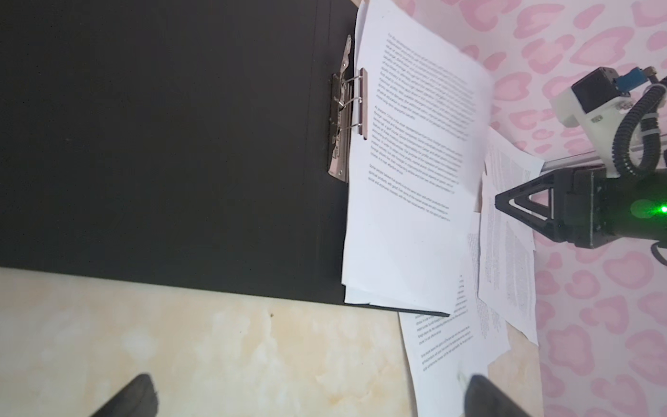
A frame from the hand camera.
Which is the more distant of point <183, 136> and point <494, 14>? Answer in a sentence. Answer: I think point <494, 14>.
What's the depth to point <407, 235>? Tell me briefly. Answer: Approximately 36.8 cm.
Let me know the depth of point <510, 126>. Tell me briefly. Answer: 72.3 cm or so.
So how far away from us is point <70, 37> in this picture? Tell me briefly. Answer: Roughly 15.3 cm from the viewpoint.
What's the depth to point <474, 251>? Tell me briefly. Answer: Close to 51.4 cm.
depth from camera for point <351, 54>
Tell me briefly. Answer: 34.4 cm from the camera.
Give me the direct distance from point <510, 126> to point <407, 235>. Tell me briefly. Answer: Estimated: 49.9 cm.
